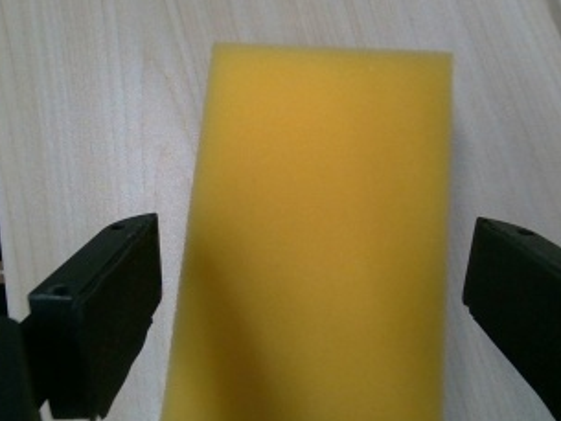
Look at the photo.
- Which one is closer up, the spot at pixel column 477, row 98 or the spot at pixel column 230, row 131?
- The spot at pixel column 230, row 131
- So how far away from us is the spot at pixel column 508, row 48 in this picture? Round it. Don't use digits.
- Six inches
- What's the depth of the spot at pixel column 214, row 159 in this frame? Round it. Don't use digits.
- Four inches
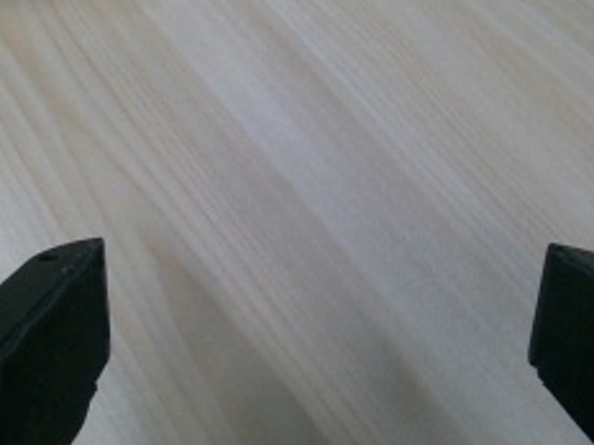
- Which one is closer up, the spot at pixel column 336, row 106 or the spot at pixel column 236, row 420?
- The spot at pixel column 236, row 420
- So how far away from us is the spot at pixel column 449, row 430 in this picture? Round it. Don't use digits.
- Five inches
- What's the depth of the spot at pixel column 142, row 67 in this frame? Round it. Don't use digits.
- Six inches
